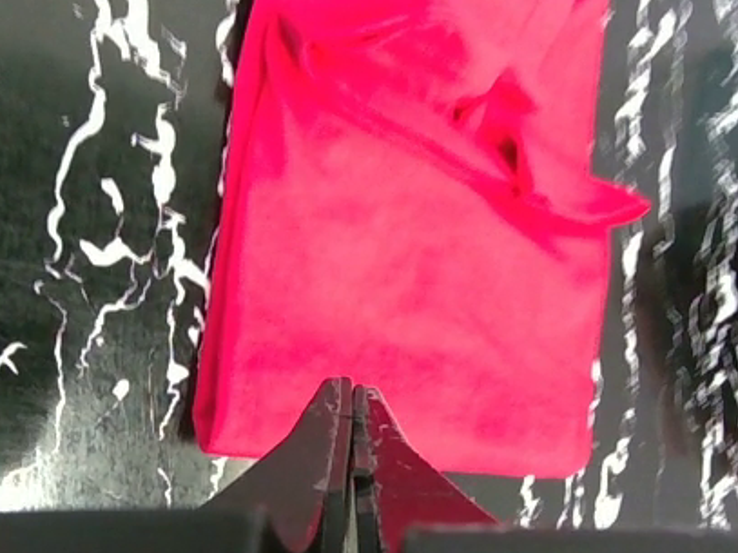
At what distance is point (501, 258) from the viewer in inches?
13.51

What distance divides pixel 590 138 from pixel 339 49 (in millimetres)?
199

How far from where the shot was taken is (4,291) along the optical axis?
0.225 metres

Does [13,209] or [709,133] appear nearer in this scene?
[13,209]

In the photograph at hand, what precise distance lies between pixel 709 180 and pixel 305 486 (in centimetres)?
49.9

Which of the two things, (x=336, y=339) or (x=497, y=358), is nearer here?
(x=336, y=339)

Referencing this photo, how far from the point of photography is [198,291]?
0.266 metres

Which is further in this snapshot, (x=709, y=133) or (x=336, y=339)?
(x=709, y=133)

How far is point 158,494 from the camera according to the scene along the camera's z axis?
9.87 inches

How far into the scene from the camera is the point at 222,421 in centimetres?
24.6

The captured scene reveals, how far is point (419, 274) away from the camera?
0.316 metres

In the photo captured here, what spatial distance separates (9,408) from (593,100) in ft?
1.131

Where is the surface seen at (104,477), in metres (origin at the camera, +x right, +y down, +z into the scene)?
(-0.091, 0.070, 0.239)

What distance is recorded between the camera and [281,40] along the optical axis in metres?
0.275

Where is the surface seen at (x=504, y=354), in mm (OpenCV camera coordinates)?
(68, 39, 350)

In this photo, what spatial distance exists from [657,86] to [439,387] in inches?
11.13

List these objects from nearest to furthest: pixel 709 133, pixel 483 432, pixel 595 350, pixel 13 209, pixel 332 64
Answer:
pixel 13 209 → pixel 332 64 → pixel 483 432 → pixel 595 350 → pixel 709 133

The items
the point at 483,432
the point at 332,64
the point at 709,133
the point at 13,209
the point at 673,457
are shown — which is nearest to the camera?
the point at 13,209

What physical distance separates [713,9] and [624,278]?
23.6cm

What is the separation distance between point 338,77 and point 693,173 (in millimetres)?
323

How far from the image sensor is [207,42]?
0.275 metres

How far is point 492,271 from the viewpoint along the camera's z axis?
1.121ft

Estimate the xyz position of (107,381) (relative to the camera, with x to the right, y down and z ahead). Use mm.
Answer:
(-91, 37, 243)
